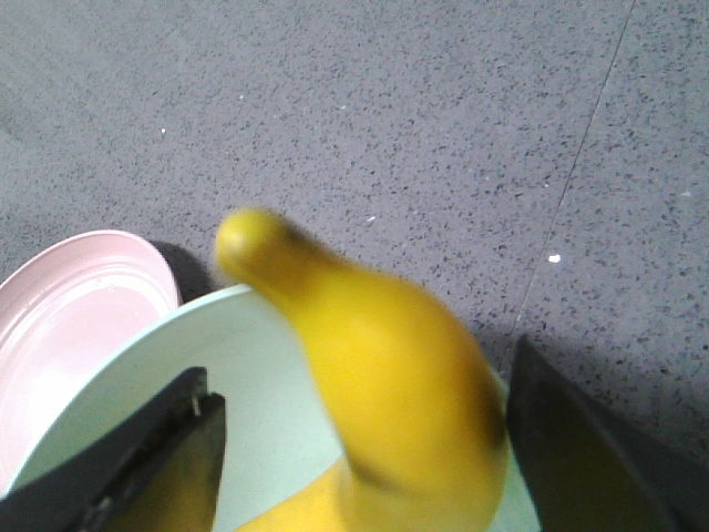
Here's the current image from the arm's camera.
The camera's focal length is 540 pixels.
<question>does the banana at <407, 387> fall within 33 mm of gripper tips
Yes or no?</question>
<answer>Yes</answer>
